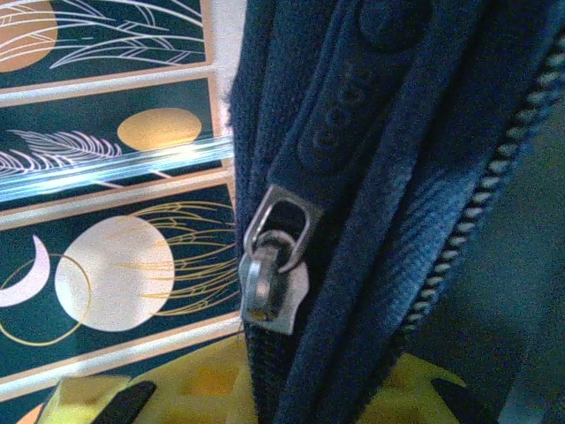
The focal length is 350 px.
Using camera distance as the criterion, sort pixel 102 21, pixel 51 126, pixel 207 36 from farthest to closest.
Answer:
pixel 51 126, pixel 207 36, pixel 102 21

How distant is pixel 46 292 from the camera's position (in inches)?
29.08

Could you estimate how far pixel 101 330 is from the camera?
28.74 inches

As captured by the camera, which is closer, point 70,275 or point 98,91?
point 98,91

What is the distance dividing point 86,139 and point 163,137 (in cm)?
15.8

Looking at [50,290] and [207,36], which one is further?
[50,290]

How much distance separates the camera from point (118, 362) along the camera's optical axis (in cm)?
71.5

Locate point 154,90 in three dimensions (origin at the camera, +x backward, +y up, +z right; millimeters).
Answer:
(-651, 235, -241)

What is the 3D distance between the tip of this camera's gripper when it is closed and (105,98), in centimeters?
68.1

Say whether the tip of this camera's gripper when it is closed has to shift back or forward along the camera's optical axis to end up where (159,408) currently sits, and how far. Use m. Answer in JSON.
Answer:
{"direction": "back", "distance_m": 0.035}

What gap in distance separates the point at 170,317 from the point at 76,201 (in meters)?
0.35

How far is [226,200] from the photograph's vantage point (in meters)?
0.85

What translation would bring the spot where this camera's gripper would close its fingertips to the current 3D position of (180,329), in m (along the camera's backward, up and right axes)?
(-0.657, -0.212, -0.222)

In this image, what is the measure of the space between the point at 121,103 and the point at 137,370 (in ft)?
1.76

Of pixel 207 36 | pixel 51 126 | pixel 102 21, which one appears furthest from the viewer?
pixel 51 126

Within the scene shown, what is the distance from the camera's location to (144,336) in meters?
0.74

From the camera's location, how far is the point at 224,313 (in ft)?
2.53

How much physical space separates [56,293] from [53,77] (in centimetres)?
44.6

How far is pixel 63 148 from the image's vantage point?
0.73 m

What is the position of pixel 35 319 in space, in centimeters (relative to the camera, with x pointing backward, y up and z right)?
(-72.1, -21.6, -51.5)

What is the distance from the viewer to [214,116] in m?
0.78

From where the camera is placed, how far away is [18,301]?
726 millimetres

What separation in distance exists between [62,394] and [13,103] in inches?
24.34

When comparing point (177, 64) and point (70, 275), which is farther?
point (70, 275)

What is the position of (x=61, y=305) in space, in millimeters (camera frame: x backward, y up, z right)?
(-735, -190, -470)

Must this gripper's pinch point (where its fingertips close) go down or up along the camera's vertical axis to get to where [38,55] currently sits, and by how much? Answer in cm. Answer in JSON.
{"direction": "up", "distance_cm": 27.4}

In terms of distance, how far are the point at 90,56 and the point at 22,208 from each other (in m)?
0.44
